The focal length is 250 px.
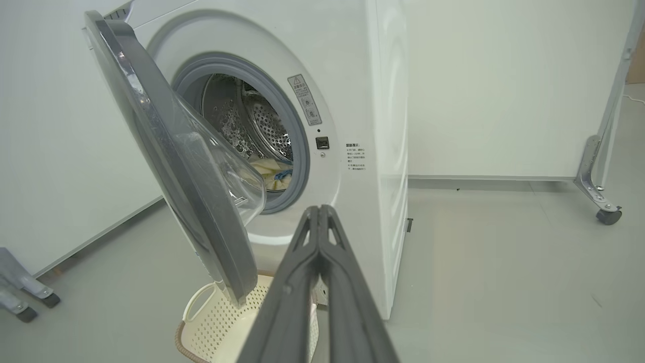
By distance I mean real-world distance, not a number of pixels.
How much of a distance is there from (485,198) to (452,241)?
0.962 feet

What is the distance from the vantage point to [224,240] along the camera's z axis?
0.251 m

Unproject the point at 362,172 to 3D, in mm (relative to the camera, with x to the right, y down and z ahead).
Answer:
(66, -11, 399)

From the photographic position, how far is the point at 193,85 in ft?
1.570

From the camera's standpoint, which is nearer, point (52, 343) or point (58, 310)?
point (52, 343)

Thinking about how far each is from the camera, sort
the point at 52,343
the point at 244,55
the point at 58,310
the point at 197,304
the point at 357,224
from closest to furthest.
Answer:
the point at 244,55 < the point at 357,224 < the point at 197,304 < the point at 52,343 < the point at 58,310

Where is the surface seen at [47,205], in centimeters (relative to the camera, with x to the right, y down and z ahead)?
(-107.8, 10.6, 94.1)

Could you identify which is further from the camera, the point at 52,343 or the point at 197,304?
the point at 52,343

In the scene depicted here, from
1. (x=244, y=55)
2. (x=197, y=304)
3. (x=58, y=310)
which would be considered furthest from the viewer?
(x=58, y=310)

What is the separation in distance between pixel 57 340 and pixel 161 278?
31.9 cm

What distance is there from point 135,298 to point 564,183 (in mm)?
1603

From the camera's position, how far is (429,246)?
78.3 cm

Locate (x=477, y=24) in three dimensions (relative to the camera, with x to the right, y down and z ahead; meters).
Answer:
(0.476, -0.466, 0.735)

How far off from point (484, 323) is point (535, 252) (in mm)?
300

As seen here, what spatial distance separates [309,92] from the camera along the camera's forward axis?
38.1cm

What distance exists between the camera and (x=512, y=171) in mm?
896

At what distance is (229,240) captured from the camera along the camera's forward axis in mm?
254

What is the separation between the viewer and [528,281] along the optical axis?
0.612 meters

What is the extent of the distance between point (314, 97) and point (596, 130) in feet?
3.224

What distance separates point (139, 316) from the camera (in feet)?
2.427

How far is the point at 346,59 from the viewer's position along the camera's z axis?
327 millimetres

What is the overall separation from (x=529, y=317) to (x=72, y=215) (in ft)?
5.210

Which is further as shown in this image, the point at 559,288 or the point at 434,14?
the point at 434,14
